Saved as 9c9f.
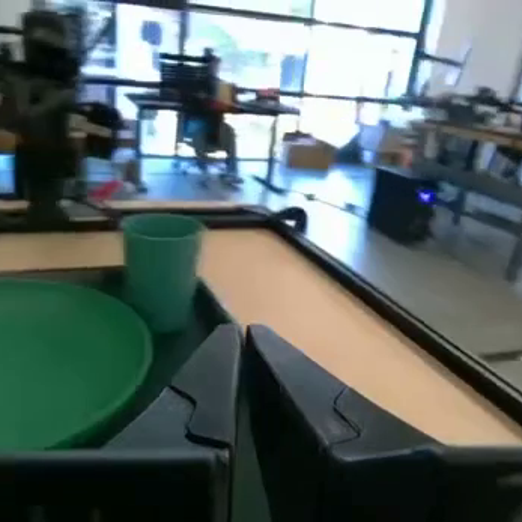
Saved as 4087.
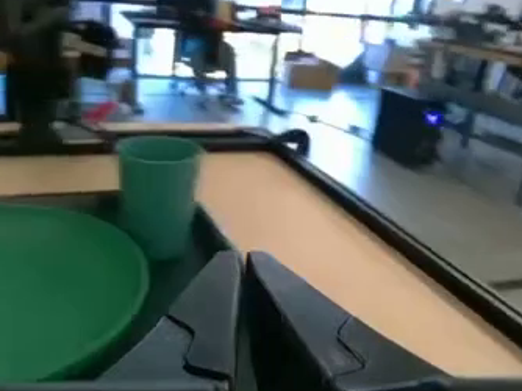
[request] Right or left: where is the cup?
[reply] left
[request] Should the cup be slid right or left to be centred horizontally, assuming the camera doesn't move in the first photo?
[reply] right
